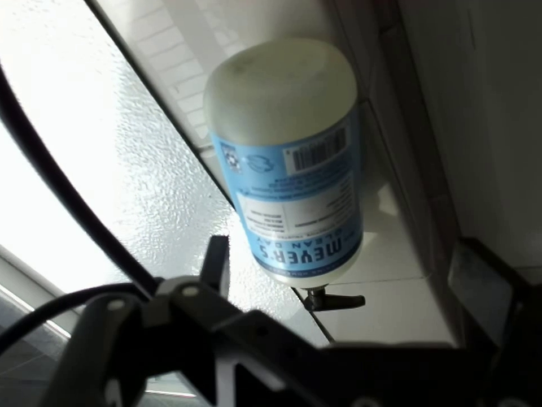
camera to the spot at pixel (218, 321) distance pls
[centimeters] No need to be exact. approximately 10 centimetres
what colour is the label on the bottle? the label is mostly blue with a white section.
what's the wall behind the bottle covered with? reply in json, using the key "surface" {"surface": "light-coloured tiles"}
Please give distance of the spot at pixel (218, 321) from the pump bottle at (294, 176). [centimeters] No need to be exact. approximately 8 centimetres
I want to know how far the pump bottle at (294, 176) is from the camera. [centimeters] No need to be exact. approximately 17 centimetres
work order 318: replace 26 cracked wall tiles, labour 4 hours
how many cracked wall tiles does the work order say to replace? 26 tiles
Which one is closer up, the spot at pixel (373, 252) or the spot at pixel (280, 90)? the spot at pixel (280, 90)
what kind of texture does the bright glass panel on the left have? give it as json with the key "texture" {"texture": "bumpy, pebbled"}
